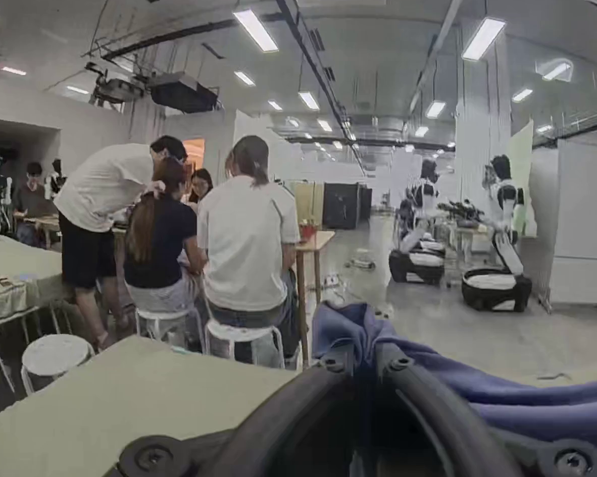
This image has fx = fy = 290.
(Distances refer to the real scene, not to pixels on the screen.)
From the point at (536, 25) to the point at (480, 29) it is two hundred eighty-five centimetres.
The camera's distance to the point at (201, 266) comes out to one hundred thirty-nine centimetres.
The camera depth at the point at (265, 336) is one hundred twenty-two centimetres.
